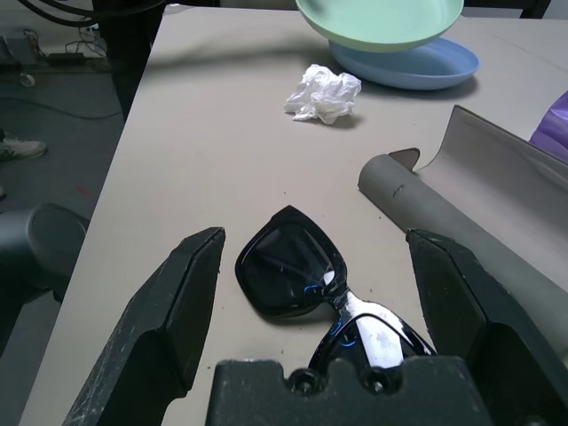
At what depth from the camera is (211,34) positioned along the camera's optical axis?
1.615ft

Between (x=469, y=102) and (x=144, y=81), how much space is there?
0.35 m

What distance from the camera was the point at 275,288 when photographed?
17.3 centimetres

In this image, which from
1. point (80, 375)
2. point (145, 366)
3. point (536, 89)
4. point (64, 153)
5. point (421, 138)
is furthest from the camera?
point (64, 153)

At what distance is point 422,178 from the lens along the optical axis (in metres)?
0.27

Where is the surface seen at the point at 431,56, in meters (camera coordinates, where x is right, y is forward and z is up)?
(0.198, 0.465, 0.205)

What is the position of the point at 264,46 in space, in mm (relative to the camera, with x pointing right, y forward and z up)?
(-26, 473, 221)

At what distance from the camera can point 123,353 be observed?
0.07m

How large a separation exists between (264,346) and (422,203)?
124mm

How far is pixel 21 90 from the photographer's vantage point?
175.9 cm

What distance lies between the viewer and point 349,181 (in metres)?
0.26

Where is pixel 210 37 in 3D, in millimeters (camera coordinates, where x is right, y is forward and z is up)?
(-100, 482, 238)

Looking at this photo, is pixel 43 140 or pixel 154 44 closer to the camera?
pixel 154 44

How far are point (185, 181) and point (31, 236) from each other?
0.20 meters

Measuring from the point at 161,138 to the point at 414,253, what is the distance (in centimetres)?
22.9

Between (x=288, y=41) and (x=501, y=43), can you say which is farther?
(x=501, y=43)

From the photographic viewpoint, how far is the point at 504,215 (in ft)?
0.79

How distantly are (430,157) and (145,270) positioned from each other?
241mm

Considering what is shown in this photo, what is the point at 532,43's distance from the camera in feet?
1.96

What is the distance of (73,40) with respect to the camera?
6.497 ft

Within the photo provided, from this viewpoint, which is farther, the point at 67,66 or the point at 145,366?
the point at 67,66

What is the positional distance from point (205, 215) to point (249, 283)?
0.06 meters

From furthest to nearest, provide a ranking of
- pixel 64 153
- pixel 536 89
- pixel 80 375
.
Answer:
pixel 64 153 > pixel 536 89 > pixel 80 375
